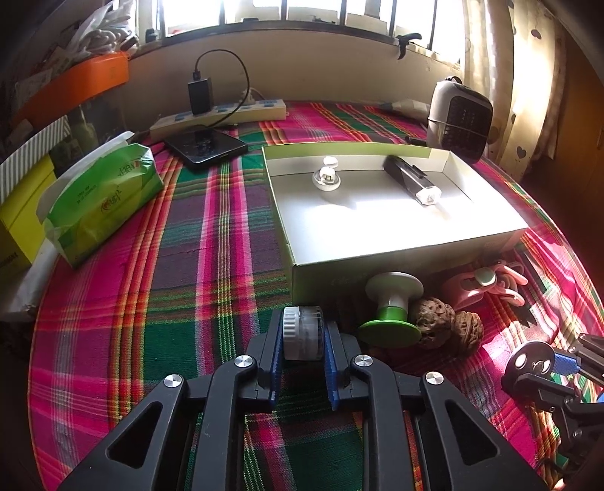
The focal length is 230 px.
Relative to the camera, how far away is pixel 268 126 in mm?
329

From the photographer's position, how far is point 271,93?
450 mm

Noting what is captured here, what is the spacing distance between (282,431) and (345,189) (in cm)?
20.0

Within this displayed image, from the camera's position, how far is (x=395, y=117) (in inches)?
17.47

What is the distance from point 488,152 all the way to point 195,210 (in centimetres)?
62.9

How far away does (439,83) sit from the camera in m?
0.229

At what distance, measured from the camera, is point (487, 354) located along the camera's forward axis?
0.111m

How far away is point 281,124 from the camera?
1.121ft

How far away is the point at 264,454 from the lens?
0.082 metres

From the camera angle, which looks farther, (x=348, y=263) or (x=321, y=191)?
(x=321, y=191)

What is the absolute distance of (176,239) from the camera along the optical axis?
168 millimetres

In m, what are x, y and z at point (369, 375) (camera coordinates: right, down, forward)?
(0.023, 0.041, 0.070)

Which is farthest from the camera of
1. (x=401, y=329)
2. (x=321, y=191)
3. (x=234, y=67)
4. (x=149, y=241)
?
(x=234, y=67)

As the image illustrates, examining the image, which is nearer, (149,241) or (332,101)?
(149,241)

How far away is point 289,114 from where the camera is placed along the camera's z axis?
391mm

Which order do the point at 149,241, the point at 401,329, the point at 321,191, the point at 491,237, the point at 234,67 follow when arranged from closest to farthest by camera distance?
1. the point at 401,329
2. the point at 491,237
3. the point at 149,241
4. the point at 321,191
5. the point at 234,67

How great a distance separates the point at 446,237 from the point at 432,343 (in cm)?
11.7

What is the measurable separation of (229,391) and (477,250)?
186mm

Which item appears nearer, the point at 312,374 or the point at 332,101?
the point at 312,374

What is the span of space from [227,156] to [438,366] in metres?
0.289

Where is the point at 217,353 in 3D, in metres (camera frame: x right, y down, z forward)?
(-0.047, 0.054, 0.115)

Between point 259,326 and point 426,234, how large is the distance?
0.154 meters

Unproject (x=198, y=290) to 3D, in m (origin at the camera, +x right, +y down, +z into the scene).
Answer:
(-0.067, 0.022, 0.140)
